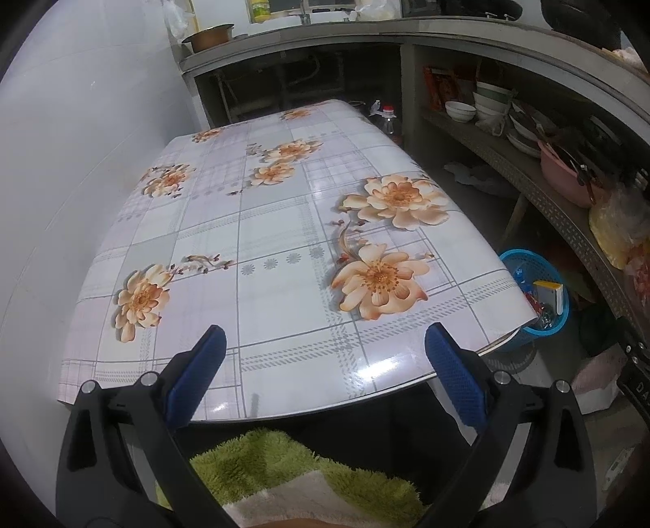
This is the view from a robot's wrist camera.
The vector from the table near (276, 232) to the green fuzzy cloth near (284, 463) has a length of 242 mm.
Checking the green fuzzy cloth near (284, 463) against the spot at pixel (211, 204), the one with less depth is the green fuzzy cloth near (284, 463).
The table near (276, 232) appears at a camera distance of 285 mm.
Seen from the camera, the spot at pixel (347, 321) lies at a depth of 202 mm.
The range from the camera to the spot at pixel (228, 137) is 570 mm.
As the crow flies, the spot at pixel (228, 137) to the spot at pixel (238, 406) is 629 mm.
